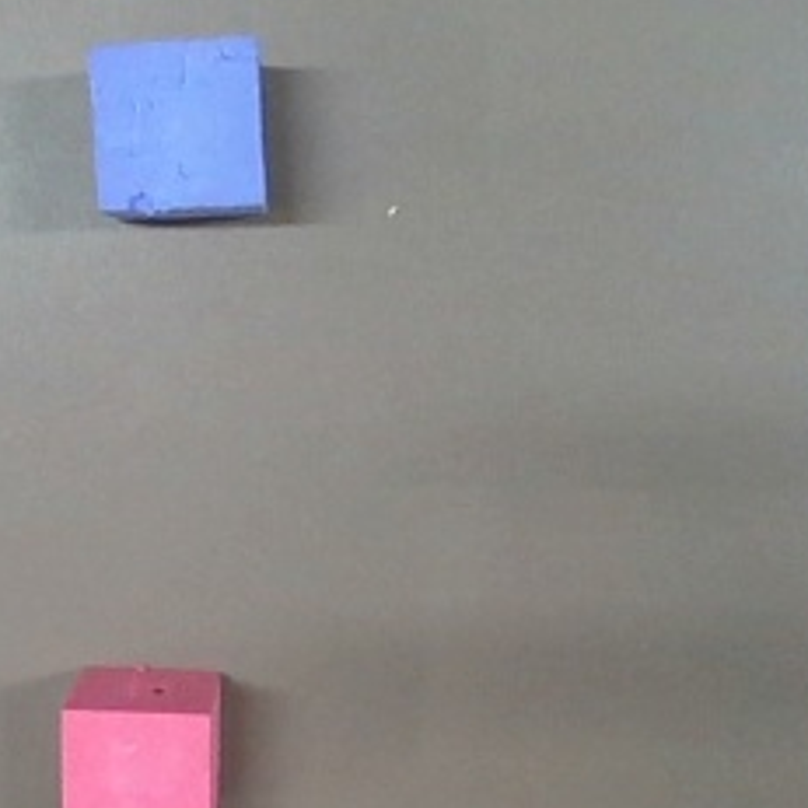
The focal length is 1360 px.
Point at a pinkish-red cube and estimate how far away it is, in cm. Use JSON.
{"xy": [141, 760], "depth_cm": 54.1}
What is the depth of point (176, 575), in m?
0.584
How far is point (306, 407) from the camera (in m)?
0.567
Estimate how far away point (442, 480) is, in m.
0.572
